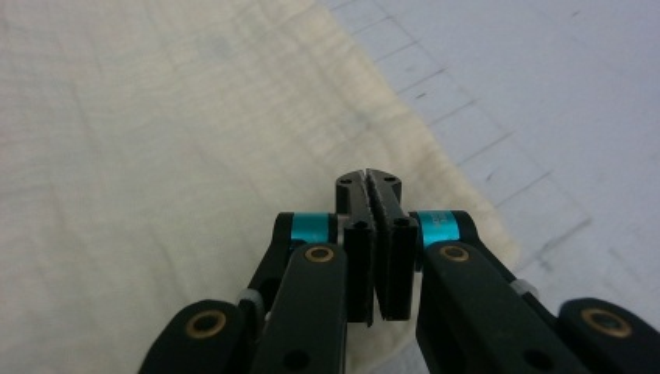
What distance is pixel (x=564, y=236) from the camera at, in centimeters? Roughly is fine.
11

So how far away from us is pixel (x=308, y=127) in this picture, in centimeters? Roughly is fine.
13

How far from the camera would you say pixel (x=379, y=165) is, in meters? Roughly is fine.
0.13

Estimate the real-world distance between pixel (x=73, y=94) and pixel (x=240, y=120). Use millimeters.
79

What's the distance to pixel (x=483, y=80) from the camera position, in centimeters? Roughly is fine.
14

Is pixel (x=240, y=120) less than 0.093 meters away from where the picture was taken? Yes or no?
no

